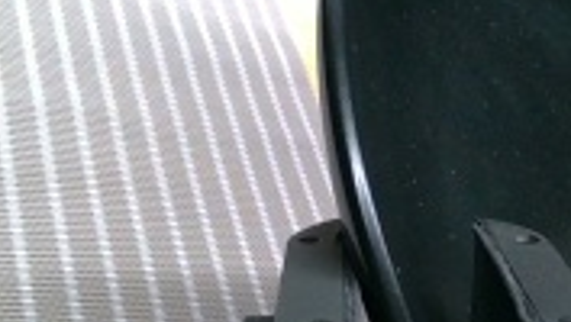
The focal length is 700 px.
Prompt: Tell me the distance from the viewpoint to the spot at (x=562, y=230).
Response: 0.176 m

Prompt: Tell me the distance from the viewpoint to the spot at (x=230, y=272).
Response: 0.242 m

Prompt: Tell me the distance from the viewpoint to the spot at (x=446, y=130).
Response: 0.164 m

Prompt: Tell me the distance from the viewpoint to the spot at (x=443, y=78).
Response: 0.172 m

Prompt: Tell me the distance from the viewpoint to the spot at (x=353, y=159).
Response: 0.096 m

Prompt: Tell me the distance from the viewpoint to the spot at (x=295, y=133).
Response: 0.306 m

